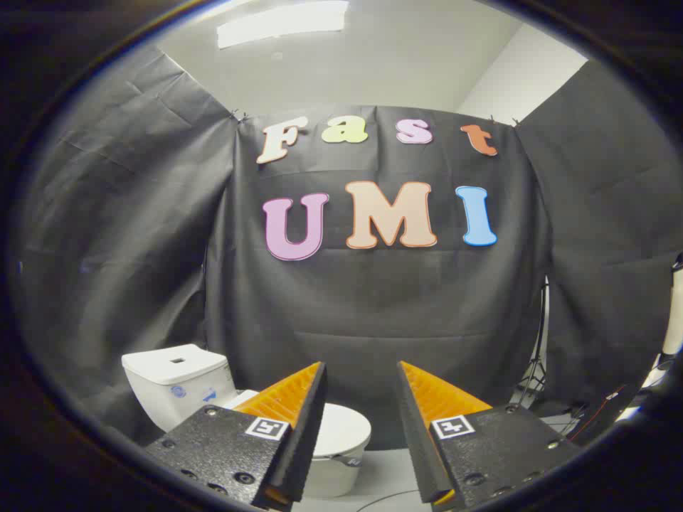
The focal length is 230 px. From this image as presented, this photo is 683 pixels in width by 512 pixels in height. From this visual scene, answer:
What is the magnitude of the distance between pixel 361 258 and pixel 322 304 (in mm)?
224

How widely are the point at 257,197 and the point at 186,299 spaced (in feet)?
1.786

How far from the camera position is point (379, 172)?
0.829 m

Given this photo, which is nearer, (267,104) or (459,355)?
(459,355)

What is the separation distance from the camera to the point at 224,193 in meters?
0.868

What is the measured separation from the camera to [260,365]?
742mm

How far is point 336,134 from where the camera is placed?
88.8 centimetres

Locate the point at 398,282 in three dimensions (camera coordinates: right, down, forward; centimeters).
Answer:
(19.1, 10.4, 75.7)

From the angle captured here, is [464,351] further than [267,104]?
No

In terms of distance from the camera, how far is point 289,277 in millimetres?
792

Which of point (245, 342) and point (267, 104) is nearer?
point (245, 342)

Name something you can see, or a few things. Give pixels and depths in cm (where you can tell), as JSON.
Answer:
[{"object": "toilet lid", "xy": [342, 430]}, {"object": "light stand", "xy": [536, 363], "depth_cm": 74.8}, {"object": "black cloth wall", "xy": [369, 306], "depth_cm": 75.2}, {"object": "white toilet", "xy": [188, 391]}]

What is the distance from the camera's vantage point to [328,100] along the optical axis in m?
1.110

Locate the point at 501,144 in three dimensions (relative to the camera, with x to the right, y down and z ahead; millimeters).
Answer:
(773, -663, 800)

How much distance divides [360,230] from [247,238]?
42.3cm

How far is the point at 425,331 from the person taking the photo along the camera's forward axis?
28.20 inches

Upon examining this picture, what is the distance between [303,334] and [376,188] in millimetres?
662

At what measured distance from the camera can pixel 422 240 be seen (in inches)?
30.08
